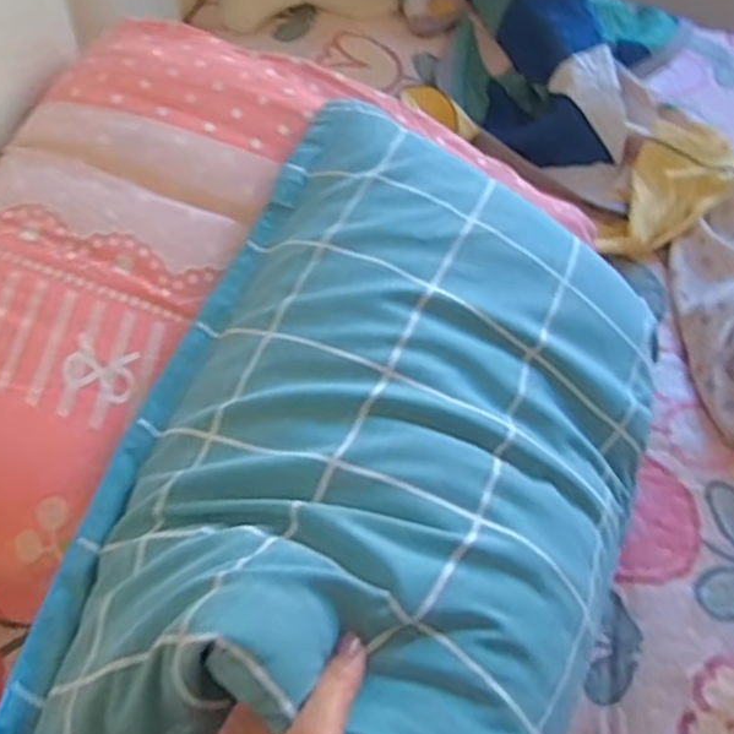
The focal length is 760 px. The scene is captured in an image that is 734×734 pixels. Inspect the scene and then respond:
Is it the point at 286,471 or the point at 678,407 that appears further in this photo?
the point at 678,407

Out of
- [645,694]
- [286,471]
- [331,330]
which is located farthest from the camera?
[645,694]

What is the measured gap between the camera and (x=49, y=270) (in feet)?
2.036

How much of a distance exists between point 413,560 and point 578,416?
0.213 m

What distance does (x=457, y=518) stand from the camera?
0.489 metres

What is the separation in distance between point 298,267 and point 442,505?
0.666 feet

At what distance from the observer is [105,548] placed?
518 mm

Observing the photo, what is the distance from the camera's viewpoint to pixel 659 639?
0.827m

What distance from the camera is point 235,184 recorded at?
0.663m

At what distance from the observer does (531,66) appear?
102.2cm

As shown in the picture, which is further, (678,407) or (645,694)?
(678,407)

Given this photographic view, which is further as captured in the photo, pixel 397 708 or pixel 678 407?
pixel 678 407

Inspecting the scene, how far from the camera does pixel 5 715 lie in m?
0.467

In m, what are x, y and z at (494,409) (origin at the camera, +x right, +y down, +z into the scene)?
(0.088, 0.025, 0.556)

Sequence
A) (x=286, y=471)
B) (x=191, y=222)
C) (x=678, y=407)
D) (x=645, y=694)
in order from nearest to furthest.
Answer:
(x=286, y=471) < (x=191, y=222) < (x=645, y=694) < (x=678, y=407)

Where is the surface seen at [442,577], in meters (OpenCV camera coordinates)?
(0.041, 0.110, 0.459)

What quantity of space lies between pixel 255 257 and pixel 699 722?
59.1 centimetres

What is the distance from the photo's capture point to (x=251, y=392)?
1.752 feet

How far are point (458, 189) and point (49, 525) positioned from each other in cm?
40.8

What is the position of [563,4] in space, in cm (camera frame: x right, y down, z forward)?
(27.6, -50.5, 99.6)

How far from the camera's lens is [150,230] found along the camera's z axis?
25.23 inches

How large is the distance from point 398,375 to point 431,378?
2.5 cm

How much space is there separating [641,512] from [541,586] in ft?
1.397
